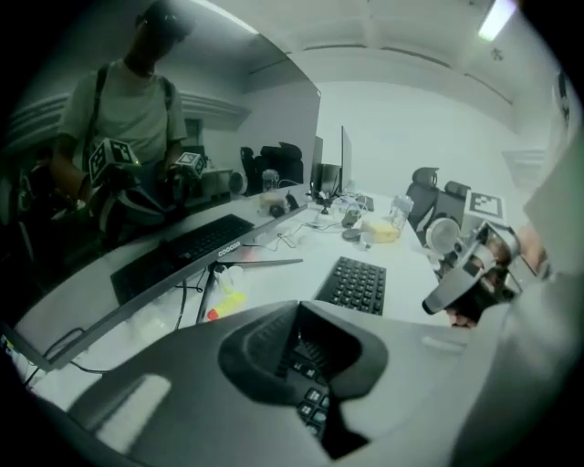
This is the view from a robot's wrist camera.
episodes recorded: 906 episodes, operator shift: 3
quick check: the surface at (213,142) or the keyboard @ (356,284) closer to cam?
the surface at (213,142)
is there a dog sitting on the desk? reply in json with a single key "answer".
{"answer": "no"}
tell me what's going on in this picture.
a gripper is held over a white office desk with a keyboard and some clutter, next to a big dark screen that reflects a person, with office chairs further back.
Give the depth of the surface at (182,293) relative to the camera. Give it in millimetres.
221 mm
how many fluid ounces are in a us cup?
8 fluid ounces
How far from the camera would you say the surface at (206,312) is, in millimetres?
203 mm
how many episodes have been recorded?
906 episodes
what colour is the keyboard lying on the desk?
the keyboard is black.
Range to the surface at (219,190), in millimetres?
165 mm
